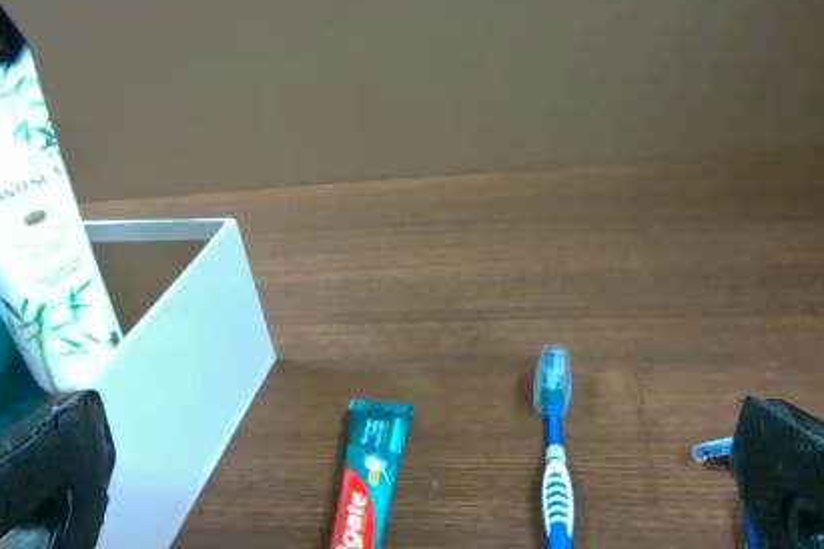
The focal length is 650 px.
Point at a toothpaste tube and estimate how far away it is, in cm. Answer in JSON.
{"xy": [379, 419], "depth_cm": 33.6}
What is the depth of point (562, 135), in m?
0.606
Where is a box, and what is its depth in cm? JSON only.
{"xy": [185, 375], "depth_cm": 30.9}
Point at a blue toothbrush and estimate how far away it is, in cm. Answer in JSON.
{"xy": [554, 359], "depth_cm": 34.4}
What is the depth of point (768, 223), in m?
0.482
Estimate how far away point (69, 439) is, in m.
0.083
